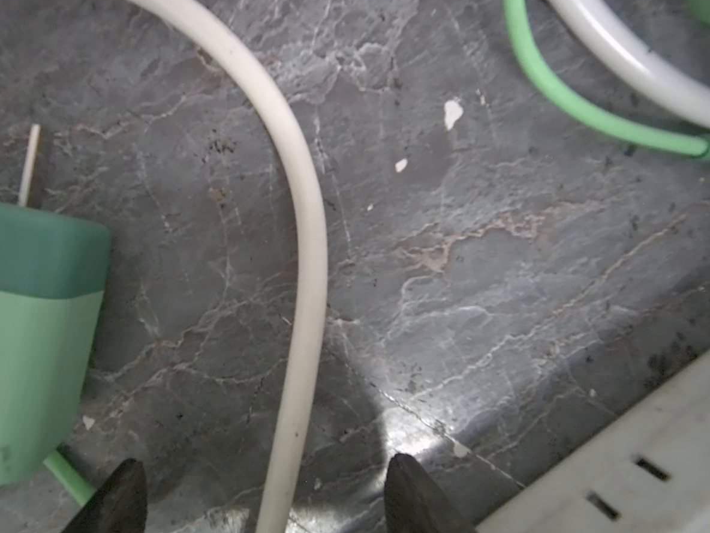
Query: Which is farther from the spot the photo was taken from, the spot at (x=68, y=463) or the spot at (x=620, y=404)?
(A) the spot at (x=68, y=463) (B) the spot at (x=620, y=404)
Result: (B) the spot at (x=620, y=404)
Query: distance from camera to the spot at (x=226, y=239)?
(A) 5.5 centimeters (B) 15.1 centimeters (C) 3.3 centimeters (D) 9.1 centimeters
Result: (D) 9.1 centimeters
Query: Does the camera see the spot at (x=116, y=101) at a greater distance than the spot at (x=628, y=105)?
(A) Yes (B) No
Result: (B) No
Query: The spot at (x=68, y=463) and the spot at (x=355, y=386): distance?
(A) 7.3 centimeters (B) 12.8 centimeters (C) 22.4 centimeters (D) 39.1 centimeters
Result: (A) 7.3 centimeters
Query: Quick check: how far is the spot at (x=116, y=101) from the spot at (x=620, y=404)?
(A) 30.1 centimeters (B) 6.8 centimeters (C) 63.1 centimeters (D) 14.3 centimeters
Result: (D) 14.3 centimeters
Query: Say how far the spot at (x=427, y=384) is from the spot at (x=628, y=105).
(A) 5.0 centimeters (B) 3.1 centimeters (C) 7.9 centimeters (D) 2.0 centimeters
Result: (C) 7.9 centimeters
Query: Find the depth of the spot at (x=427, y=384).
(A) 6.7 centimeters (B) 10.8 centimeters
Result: (B) 10.8 centimeters
